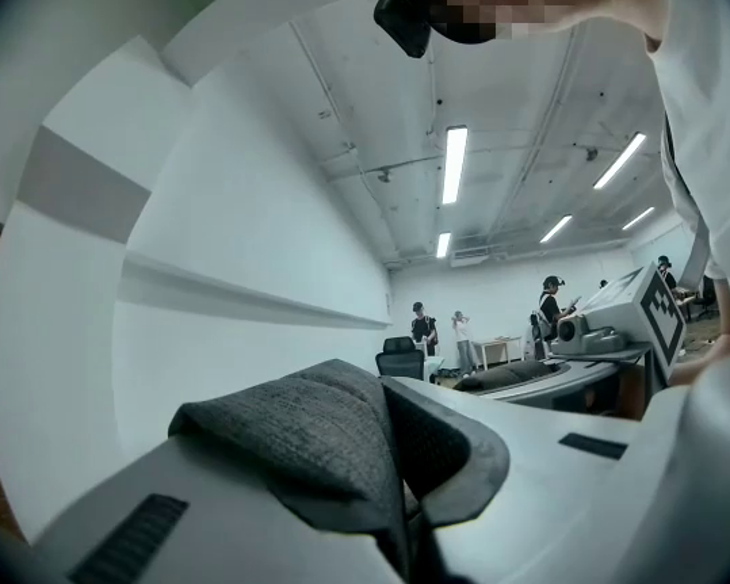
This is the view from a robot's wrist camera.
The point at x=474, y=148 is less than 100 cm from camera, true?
No
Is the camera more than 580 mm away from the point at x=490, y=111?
Yes
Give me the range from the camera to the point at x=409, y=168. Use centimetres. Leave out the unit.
222.4
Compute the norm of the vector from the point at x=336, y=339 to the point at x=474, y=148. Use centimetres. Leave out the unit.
282.8
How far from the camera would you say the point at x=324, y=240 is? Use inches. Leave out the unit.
77.7
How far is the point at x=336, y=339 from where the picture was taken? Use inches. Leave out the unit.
93.8
